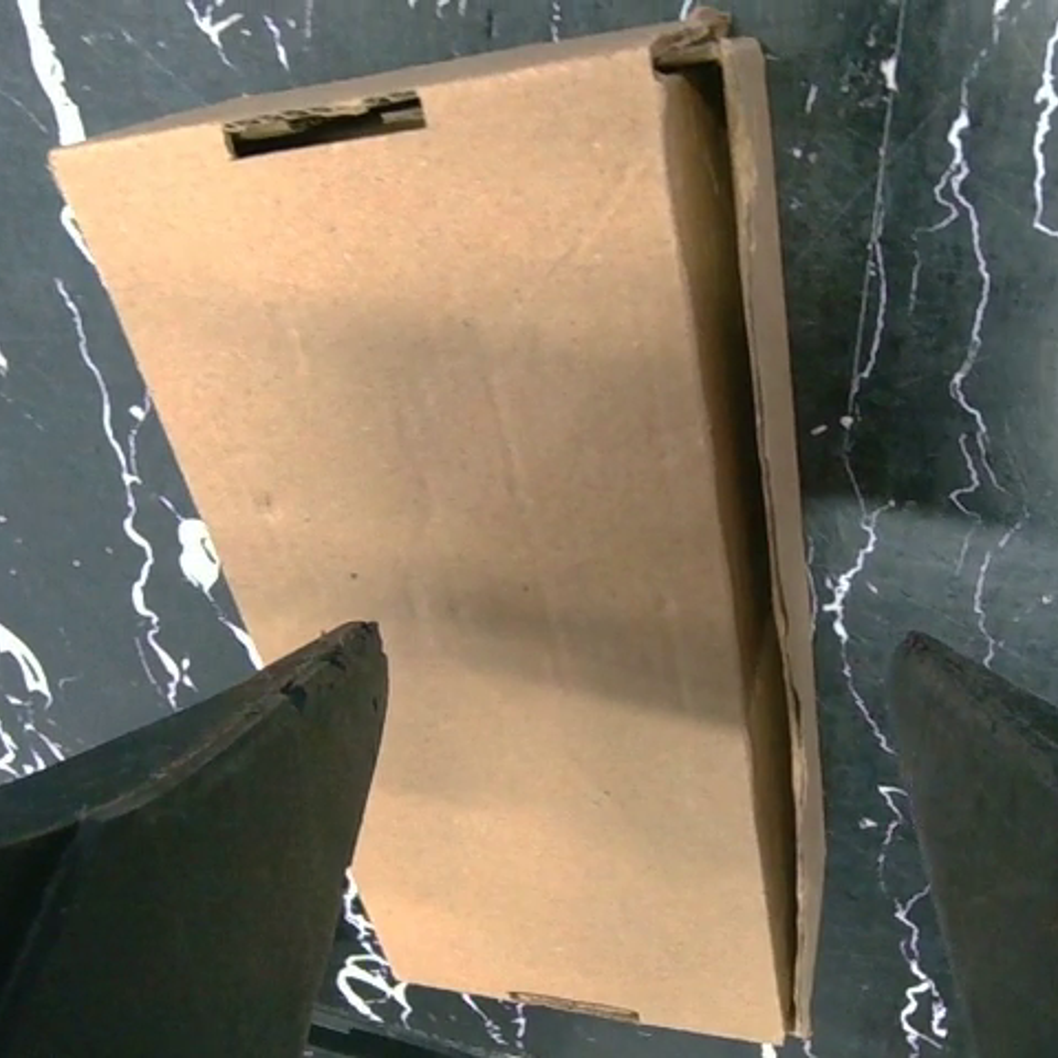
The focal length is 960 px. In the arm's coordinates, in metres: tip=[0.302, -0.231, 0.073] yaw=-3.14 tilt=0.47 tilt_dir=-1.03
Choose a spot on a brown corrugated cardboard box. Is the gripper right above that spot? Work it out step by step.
Brown corrugated cardboard box: at (441, 258)
Where the gripper would land: (634, 648)
Offset right in the image ≈ -0.025 m
Offset up in the image ≈ 0.059 m
Image right, in the arm's axes = (cos(yaw), sin(yaw)) = (cos(-3.14), sin(-3.14)) = (-1.000, -0.002)
Image up, in the arm's axes = (-sin(yaw), cos(yaw)) = (0.002, -1.000)
Move = offset right × image right + offset up × image up = -0.025 × (-1.000, -0.002) + 0.059 × (0.002, -1.000) = (0.025, -0.059) m
Goal = tip + move = (0.302, -0.231) + (0.025, -0.059) = (0.327, -0.290) m
Length of the move = √(0.025² + (-0.059)²) = 0.064 m
Lined up (within 0.02 m)? 0.064 ≥ 0.02, so no
